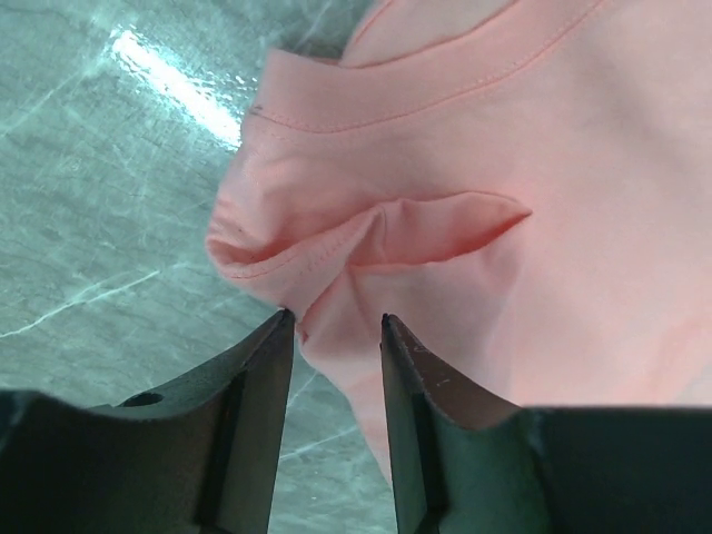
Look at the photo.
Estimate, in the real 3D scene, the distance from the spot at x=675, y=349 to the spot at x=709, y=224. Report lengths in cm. 7 cm.
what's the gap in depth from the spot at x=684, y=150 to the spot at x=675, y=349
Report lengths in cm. 5 cm.
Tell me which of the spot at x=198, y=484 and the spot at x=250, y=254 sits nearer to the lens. The spot at x=198, y=484.
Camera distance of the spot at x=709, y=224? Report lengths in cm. 17 cm.
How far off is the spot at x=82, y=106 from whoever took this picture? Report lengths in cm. 14 cm.
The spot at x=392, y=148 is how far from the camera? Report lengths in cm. 15 cm.
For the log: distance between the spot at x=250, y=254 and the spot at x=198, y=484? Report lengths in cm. 11 cm.
